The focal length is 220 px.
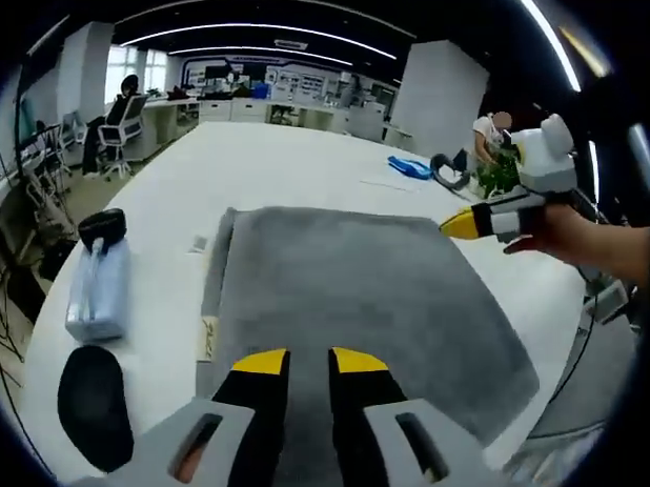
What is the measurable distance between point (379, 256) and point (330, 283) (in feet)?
0.29

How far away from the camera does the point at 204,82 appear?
4.08m

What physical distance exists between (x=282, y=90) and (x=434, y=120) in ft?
7.55

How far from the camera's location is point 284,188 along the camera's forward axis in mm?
380

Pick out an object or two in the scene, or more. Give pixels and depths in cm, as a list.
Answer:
- shared grey towel (358,298): 22.2 cm

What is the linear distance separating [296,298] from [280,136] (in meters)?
0.67

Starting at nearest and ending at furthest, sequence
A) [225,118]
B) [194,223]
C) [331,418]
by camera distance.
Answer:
[331,418] < [194,223] < [225,118]

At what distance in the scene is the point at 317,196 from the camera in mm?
383

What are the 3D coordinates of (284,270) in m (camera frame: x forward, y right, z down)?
(0.230, -0.042, 0.028)

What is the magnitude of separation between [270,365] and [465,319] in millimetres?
249

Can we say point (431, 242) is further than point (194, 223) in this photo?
Yes

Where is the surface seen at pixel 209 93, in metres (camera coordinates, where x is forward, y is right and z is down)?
(1.993, -1.382, -1.853)

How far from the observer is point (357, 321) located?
19.8 cm

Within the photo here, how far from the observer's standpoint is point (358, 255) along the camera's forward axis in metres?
0.28

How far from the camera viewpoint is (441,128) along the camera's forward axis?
8.739ft

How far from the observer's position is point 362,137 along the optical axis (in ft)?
8.16

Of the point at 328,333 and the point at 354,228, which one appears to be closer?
the point at 328,333

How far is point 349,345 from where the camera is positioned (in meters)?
0.17
